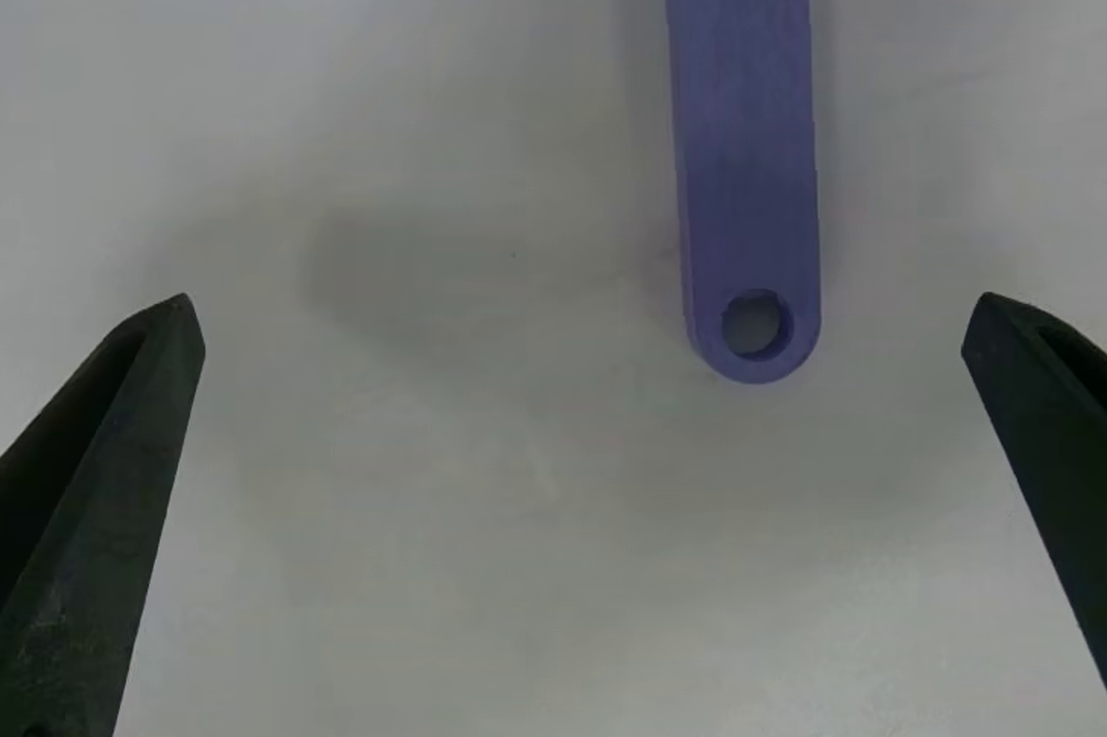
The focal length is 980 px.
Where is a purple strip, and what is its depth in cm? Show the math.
Location: (747, 169)
Edges: (674, 107), (810, 102)
Size in pixels = sqrt((810 - 674)**2 + (107 - 102)**2) = 136 px
Real size ~ 1.8 cm
Depth = focal length * real size / size in pixels = 980 * 1.8 / 136 = 13.0 cm
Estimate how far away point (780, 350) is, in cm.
13.7
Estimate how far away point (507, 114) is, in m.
0.14
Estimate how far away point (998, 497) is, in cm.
14.7
